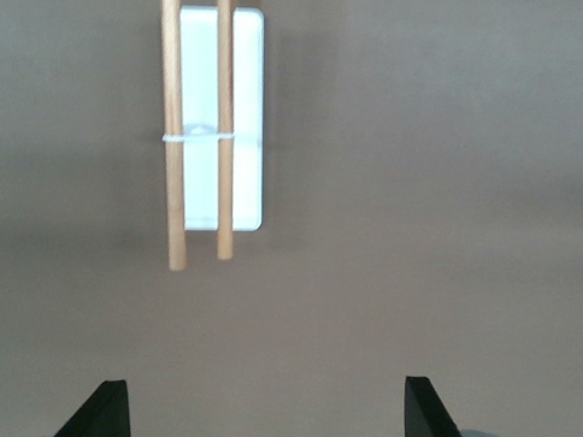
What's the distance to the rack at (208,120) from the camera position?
50.2 centimeters.
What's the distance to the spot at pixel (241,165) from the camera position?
52.0 centimeters.
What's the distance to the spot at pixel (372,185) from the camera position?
54.4 centimeters.
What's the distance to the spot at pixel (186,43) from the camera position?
48.8 centimeters.
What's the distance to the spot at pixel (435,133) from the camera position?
53.1 centimeters.
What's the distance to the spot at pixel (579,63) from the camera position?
51.6 centimeters.
